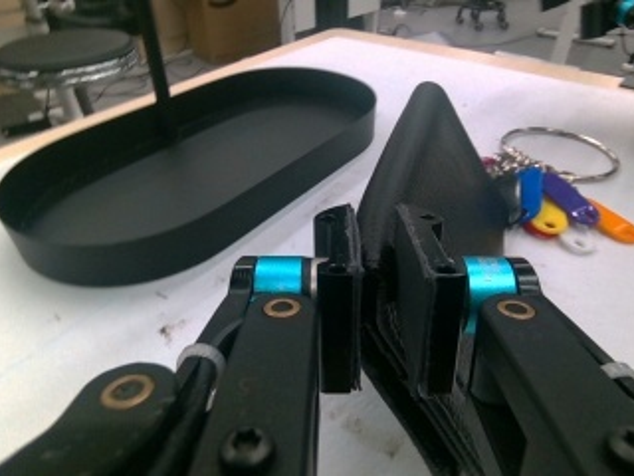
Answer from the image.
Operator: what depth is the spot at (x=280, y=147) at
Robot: I'd estimate 35.7 cm.
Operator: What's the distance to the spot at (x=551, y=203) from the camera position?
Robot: About 27.0 cm.
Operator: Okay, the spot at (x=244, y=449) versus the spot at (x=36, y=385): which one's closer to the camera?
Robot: The spot at (x=244, y=449) is in front.
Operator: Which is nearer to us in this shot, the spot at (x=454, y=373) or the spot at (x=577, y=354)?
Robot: The spot at (x=577, y=354) is closer.
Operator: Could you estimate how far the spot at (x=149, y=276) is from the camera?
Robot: That's 23.8 cm.
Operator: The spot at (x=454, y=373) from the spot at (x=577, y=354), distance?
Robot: 2.7 cm or so.
